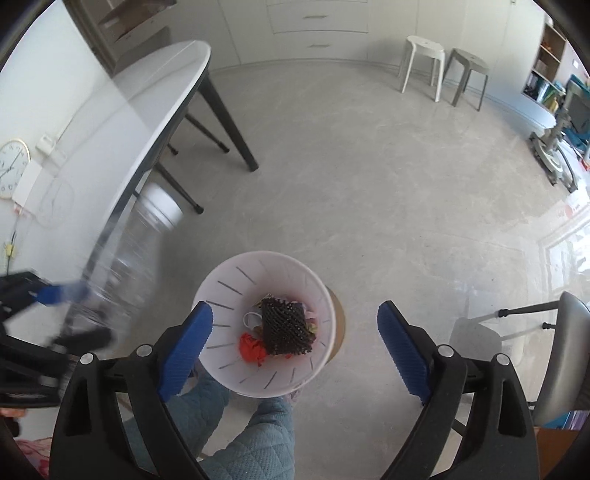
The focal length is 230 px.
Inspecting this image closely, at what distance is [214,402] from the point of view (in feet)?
1.890

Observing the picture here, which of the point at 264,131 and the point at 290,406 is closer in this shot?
the point at 290,406

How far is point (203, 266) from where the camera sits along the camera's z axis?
976 millimetres

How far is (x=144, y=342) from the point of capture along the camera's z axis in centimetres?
88.5

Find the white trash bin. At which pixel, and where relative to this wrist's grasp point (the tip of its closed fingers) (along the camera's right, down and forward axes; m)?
(228, 280), offset (-0.125, 0.036, 0.287)

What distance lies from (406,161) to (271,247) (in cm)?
81.0

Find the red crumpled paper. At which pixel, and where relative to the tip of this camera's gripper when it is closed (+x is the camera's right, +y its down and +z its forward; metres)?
(251, 349), offset (-0.092, 0.192, 0.316)

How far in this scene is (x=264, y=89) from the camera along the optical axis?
4.721ft

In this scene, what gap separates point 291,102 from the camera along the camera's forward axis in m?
1.315

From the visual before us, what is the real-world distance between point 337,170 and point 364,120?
0.447 m

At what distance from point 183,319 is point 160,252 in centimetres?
38.6

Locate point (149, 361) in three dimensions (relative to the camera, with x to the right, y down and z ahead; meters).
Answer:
(-0.053, 0.043, 0.062)

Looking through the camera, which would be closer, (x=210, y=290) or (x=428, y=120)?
(x=210, y=290)

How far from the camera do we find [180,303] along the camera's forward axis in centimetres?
93.0

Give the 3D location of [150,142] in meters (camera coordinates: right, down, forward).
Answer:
(-0.185, -0.129, 0.229)

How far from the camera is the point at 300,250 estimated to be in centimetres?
93.3

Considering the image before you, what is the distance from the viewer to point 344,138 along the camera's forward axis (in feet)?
3.702

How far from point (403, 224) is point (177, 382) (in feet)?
3.265

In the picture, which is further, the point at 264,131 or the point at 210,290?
the point at 264,131
